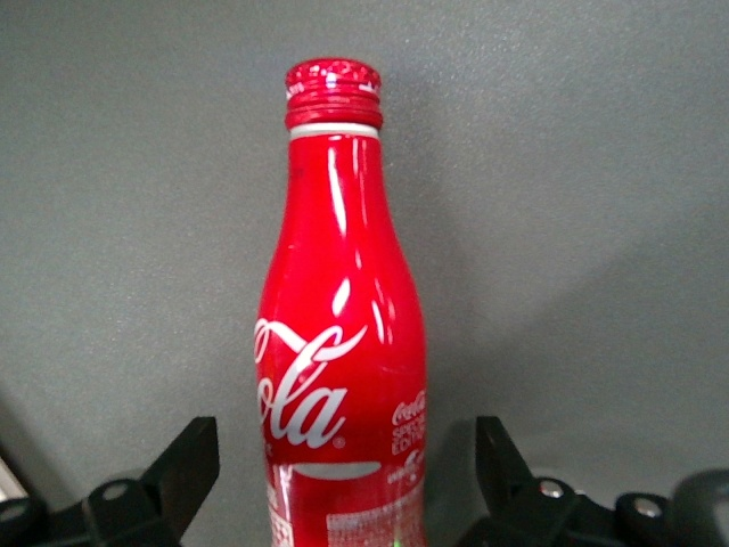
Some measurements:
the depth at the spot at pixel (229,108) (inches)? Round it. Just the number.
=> 6
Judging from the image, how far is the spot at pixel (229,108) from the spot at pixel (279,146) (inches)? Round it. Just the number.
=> 1
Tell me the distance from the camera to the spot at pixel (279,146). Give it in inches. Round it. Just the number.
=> 6
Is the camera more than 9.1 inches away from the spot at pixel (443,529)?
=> No.
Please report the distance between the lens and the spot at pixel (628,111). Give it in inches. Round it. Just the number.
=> 6
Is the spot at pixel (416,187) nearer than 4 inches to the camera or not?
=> No.
